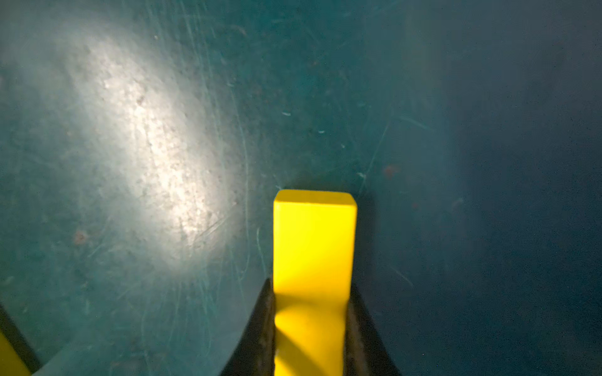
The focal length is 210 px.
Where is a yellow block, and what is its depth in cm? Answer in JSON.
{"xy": [314, 217], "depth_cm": 7.5}
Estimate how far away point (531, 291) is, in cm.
9.3
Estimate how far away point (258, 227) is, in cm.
9.0
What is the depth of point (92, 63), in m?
0.08
